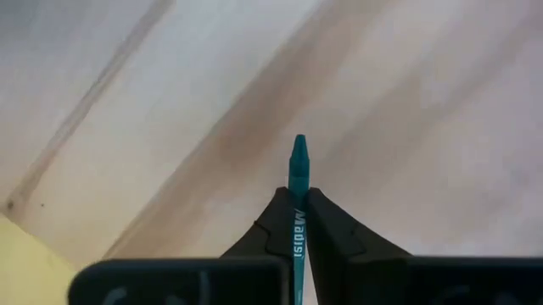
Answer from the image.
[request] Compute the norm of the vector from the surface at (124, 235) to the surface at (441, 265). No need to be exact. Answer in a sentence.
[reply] Between the surface at (124, 235) and the surface at (441, 265), the distance is 13 cm.
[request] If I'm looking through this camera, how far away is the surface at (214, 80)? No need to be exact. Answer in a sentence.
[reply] The range from the camera to the surface at (214, 80) is 11 cm.
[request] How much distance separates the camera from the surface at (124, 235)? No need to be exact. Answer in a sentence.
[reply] The picture puts the surface at (124, 235) at a depth of 13 cm.
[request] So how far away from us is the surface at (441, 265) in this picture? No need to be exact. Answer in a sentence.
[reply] From the viewpoint of this photo, the surface at (441, 265) is 4 cm away.
